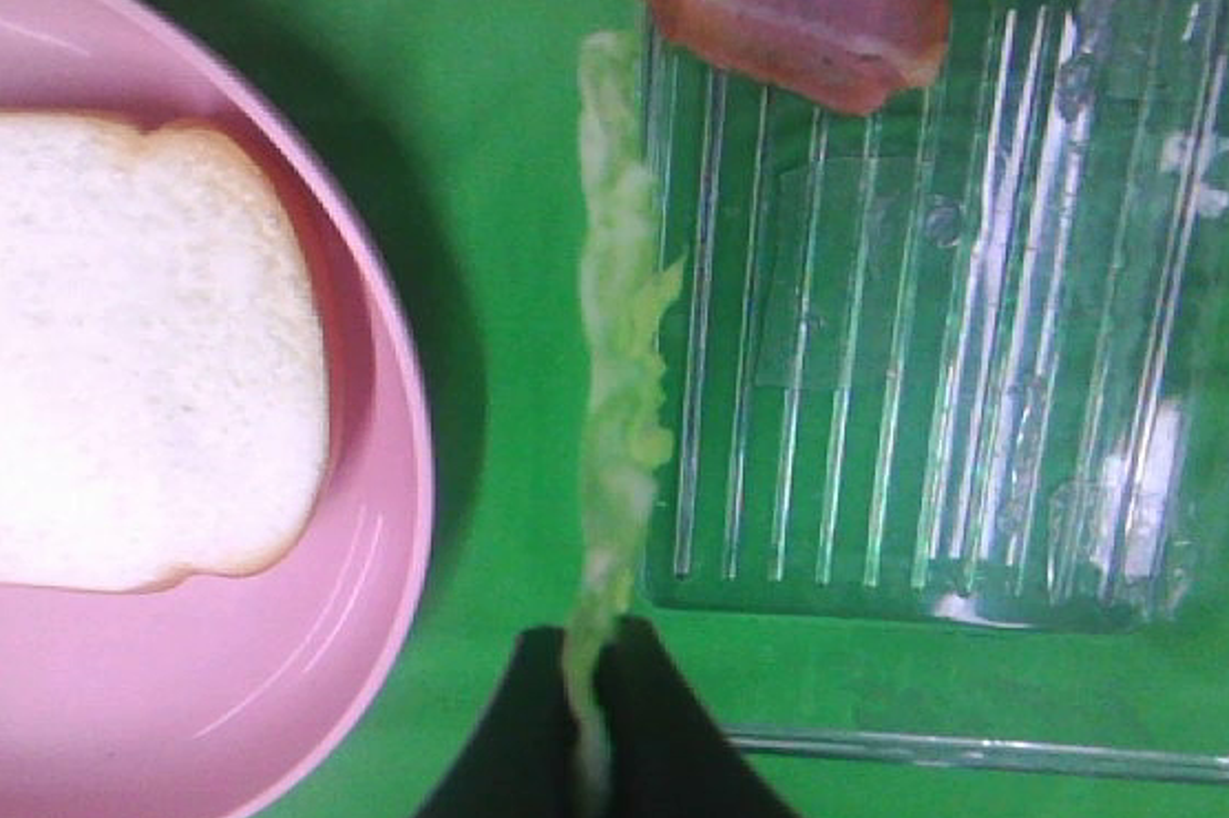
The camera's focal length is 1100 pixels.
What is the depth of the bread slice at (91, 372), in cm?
23.0
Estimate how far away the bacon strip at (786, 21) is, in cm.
21.8
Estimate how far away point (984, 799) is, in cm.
28.3
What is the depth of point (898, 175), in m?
0.236
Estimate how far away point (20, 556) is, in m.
0.238
